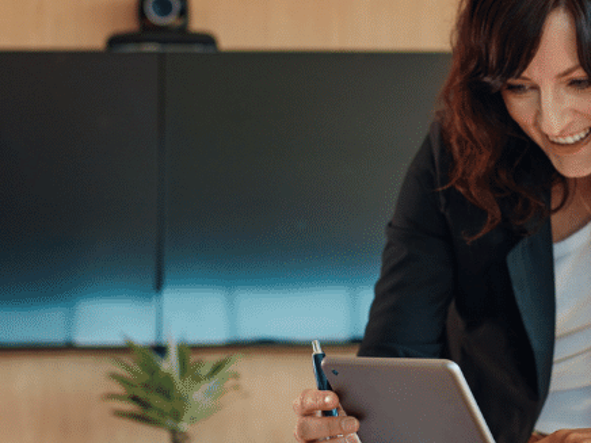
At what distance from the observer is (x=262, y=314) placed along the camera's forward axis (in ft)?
10.7

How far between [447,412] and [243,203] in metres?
2.28

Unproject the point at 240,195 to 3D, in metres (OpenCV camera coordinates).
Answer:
(-0.15, -0.07, 3.31)

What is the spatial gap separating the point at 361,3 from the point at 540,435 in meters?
2.15

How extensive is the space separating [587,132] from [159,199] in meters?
1.96

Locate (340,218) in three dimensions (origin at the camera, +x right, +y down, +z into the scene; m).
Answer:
(0.13, -0.01, 3.28)

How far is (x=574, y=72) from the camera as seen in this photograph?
148cm

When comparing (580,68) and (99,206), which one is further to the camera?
(99,206)

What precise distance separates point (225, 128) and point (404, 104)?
50 centimetres

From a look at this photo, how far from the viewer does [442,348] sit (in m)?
1.73

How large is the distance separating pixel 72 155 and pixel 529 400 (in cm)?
206

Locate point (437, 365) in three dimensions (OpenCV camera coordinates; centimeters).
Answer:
(12, 12, 101)

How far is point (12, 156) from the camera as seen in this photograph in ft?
11.1

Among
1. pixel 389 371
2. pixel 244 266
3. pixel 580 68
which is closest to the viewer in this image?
pixel 389 371

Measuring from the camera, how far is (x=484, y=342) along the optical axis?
5.28 ft

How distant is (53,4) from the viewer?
11.7ft

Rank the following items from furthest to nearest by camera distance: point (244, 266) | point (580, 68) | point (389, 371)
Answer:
1. point (244, 266)
2. point (580, 68)
3. point (389, 371)

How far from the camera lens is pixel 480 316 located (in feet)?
5.37

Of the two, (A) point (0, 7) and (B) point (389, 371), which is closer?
(B) point (389, 371)

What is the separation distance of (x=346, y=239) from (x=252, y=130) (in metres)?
0.39

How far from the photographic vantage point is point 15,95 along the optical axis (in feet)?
11.1

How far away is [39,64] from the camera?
3397 millimetres
